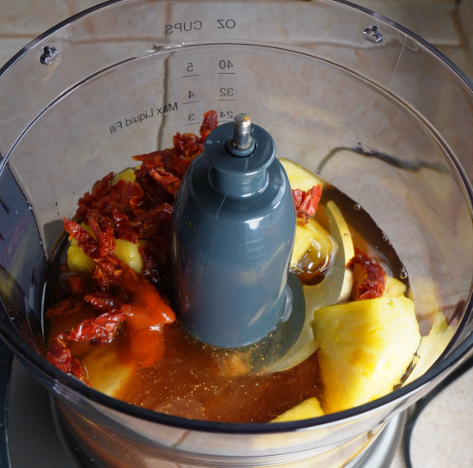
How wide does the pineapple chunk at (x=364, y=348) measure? 50 millimetres
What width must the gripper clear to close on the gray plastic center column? Around 51 millimetres across.
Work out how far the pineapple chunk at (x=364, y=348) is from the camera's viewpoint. Approximately 368 millimetres.
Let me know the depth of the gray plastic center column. Somewhere near 334 millimetres.
